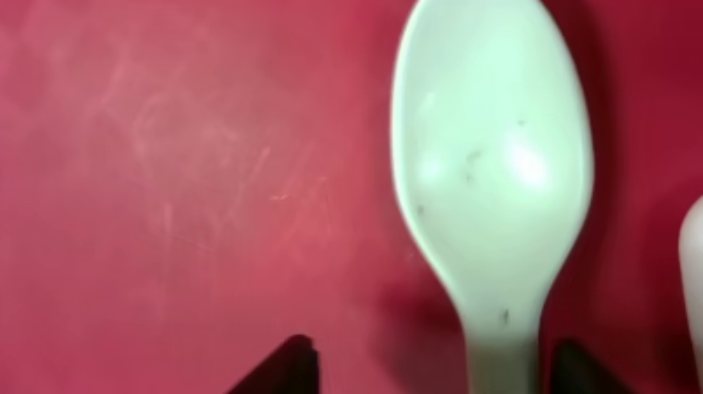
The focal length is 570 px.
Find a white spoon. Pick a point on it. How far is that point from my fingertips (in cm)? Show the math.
Where the fingertips would meet: at (431, 363), depth ≈ 9.5 cm
White spoon: at (489, 156), depth ≈ 9.2 cm
Ahead = object depth - fingertip depth = 9.2 - 9.5 = -0.3 cm
Right of the fingertips ≈ 0.9 cm
Down from the fingertips ≈ -3.4 cm
Total distance = sqrt(ahead^2 + right^2 + down^2) = sqrt((-0.3)^2 + 0.9^2 + (-3.4)^2) = 3.5 cm
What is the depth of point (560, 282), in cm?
9.9
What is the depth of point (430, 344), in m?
0.107
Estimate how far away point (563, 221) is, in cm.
9.0
